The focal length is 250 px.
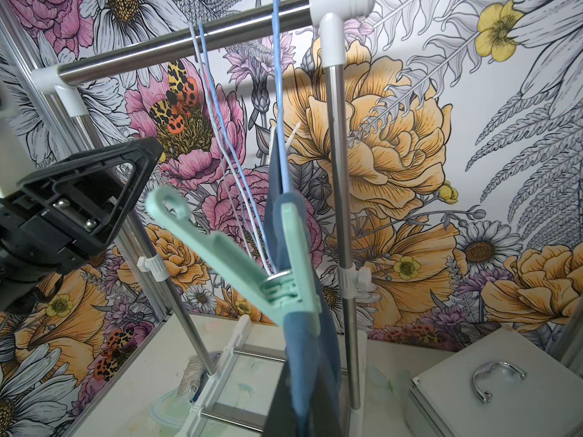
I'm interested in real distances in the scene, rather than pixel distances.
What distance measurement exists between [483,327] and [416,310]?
157mm

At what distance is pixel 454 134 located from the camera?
42.2 cm

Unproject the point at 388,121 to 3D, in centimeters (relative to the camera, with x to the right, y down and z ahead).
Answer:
(17.8, -16.4, 44.5)

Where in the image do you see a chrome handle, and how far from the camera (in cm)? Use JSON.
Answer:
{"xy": [491, 366], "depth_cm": 42.7}

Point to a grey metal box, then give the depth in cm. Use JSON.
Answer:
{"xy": [542, 409], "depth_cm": 37.0}

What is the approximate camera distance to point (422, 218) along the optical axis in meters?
0.505

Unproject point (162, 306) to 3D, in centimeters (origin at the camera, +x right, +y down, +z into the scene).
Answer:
(-48.9, 31.3, 93.7)

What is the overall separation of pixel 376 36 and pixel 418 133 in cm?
16.3

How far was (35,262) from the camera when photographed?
211 millimetres

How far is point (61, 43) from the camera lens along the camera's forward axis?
22.21 inches

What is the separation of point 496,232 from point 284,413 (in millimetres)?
577

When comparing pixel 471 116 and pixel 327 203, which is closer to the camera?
pixel 471 116

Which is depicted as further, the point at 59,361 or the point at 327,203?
the point at 59,361

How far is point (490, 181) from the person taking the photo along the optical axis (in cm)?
43.6

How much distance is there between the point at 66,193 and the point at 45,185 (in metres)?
0.012

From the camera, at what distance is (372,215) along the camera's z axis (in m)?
0.537

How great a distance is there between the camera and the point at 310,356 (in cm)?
7.7

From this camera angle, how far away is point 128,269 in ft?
2.753

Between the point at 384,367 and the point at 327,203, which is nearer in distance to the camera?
the point at 327,203
